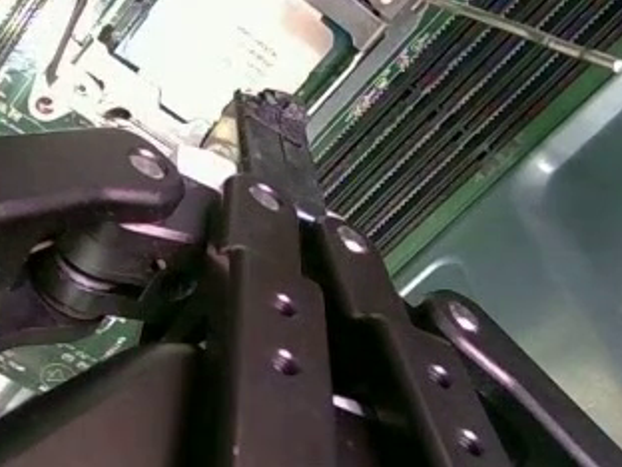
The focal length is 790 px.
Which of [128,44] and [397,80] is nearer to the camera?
[128,44]

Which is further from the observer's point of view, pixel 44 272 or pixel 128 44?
pixel 128 44

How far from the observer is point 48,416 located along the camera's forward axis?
0.233 ft

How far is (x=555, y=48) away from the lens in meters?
0.217

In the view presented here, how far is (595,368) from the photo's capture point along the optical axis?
0.609 ft

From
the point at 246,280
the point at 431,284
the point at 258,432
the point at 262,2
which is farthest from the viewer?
the point at 431,284

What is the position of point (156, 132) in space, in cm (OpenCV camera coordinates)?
(-4.3, -2.8, 21.4)

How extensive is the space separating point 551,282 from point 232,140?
10.0cm

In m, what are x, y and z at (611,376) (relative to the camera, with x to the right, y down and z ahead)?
(0.064, 0.030, 0.182)

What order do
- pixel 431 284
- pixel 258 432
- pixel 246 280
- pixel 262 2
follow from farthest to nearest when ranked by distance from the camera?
pixel 431 284
pixel 262 2
pixel 246 280
pixel 258 432

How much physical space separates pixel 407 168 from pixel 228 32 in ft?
0.223

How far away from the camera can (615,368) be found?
0.597 feet

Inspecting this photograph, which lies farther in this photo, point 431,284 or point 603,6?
point 431,284

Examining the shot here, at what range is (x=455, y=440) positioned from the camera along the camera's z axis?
0.088 metres

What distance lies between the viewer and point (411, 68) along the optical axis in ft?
0.714

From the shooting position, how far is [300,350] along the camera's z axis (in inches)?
3.48

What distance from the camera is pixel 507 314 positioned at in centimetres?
21.4

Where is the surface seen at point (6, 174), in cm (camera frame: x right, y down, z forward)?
(-3.7, -0.7, 9.1)

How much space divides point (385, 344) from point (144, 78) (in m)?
0.128

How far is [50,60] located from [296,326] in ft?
0.461

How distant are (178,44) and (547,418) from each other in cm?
13.2

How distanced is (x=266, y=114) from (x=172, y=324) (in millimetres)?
56

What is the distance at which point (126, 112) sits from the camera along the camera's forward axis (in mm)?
210
